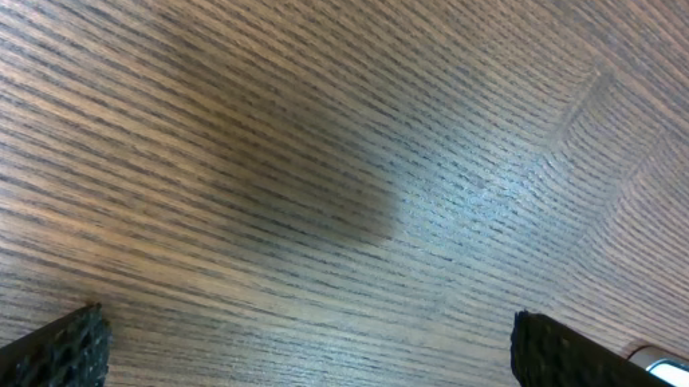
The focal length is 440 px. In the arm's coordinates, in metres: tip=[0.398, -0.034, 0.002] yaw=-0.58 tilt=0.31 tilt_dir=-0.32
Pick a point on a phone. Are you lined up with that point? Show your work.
Phone: pixel (684, 374)
Going straight down, the gripper lands at: (293, 289)
Offset right in the picture ≈ 0.163 m
Offset up in the picture ≈ -0.072 m
Picture right, in the arm's axes = (cos(yaw), sin(yaw)) = (cos(-0.58), sin(-0.58)) = (0.836, -0.548)
Picture up, in the arm's axes = (-sin(yaw), cos(yaw)) = (0.548, 0.836)
Move = offset right * picture right + offset up * picture up = 0.163 * (0.836, -0.548) + (-0.072) * (0.548, 0.836) = (0.097, -0.150) m
Goal = tip + move = (0.398, -0.034) + (0.097, -0.150) = (0.495, -0.184) m
Distance to move = sqrt(0.097^2 + (-0.150)^2) = 0.179 m
Lined up (within 0.02 m)? 0.179 >= 0.02, so no
